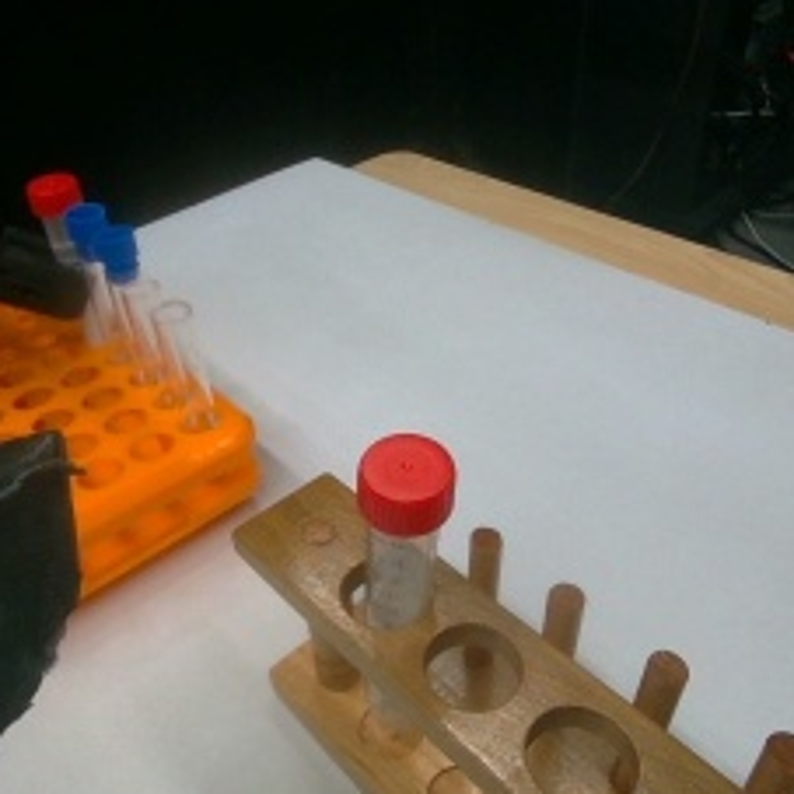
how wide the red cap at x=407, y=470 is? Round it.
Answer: 2 cm.
